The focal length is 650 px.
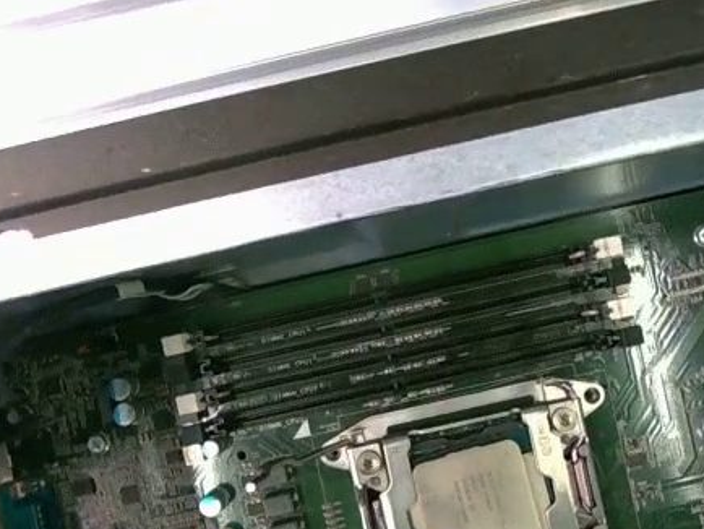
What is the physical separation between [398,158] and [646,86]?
0.03m

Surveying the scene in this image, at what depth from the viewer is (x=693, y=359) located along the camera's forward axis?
0.22 meters

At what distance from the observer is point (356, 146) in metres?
0.08

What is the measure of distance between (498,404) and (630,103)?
6.22 inches

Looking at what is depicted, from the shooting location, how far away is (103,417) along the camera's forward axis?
23.3cm

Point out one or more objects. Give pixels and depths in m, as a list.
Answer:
- chip (479, 492): 0.212 m

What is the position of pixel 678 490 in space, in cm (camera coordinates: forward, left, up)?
(21.5, -11.6, -8.0)

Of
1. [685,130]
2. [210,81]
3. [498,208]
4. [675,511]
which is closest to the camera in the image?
[685,130]

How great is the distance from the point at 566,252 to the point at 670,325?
4.6cm

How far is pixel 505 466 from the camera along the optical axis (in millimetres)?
212

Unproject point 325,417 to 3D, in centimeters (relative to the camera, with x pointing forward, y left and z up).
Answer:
(22.7, 0.9, -5.5)

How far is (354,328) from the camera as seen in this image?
0.23 meters

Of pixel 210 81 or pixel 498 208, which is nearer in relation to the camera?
pixel 498 208

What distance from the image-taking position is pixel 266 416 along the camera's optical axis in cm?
22.7

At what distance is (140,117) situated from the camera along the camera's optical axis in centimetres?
8.3

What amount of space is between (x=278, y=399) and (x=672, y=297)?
14.5 centimetres

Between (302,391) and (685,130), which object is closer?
(685,130)

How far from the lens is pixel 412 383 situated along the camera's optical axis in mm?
224
